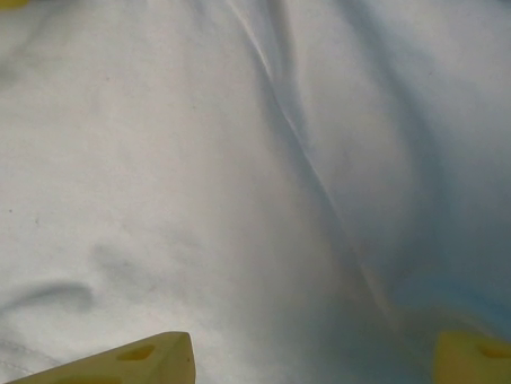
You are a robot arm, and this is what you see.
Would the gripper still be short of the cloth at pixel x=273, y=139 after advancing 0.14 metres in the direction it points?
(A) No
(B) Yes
A

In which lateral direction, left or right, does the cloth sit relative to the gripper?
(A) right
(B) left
B

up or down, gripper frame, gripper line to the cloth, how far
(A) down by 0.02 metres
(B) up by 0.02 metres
B

